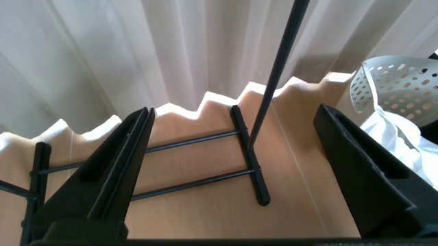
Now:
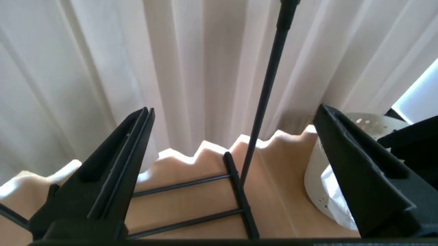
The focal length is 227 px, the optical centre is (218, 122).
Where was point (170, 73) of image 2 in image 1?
[157, 0]
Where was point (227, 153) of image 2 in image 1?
[235, 106]
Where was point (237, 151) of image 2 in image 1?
[245, 101]
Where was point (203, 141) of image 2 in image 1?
[207, 92]
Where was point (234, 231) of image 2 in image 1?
[242, 193]
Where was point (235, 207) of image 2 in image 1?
[243, 168]
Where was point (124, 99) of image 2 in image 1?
[98, 36]
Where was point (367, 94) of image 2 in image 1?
[409, 31]
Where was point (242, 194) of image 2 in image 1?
[252, 154]
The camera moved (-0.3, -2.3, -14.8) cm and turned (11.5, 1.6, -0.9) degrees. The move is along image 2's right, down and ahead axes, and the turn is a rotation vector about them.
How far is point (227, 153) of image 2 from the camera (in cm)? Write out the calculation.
In image 1: (235, 106)
Lens distortion: small
Without the rotation = (235, 106) rotated by (-11.5, -1.6, 0.9) degrees = (229, 152)
Shift in x = 229 - 227 = 2 px, too small to triangulate
Depth by eye: about 109.7 cm
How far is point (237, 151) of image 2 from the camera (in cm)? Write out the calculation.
In image 1: (245, 101)
Lens distortion: small
Without the rotation = (245, 101) rotated by (-11.5, -1.6, 0.9) degrees = (239, 147)
Shift in y = 147 - 151 = -4 px, too small to triangulate
Depth by eye: about 114.1 cm
